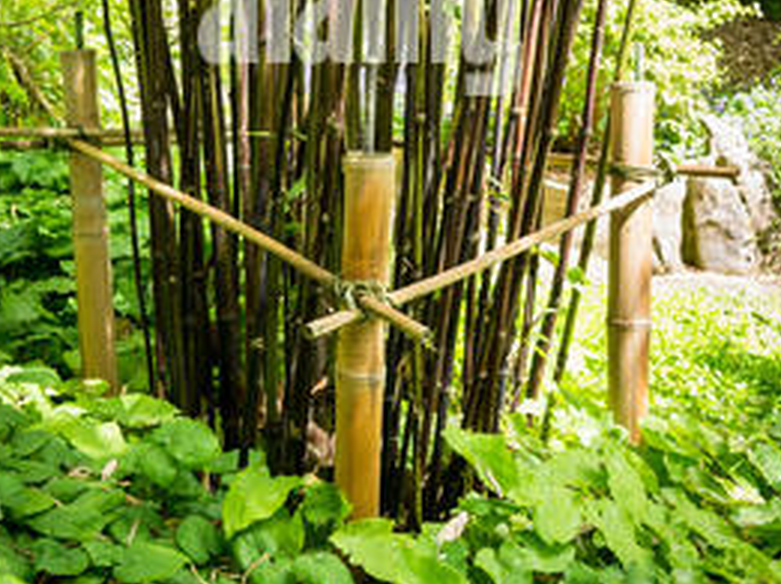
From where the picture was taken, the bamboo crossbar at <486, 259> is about 10 ft away.
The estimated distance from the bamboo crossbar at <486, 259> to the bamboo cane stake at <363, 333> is 1 ft.
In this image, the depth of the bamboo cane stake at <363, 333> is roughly 10 ft.
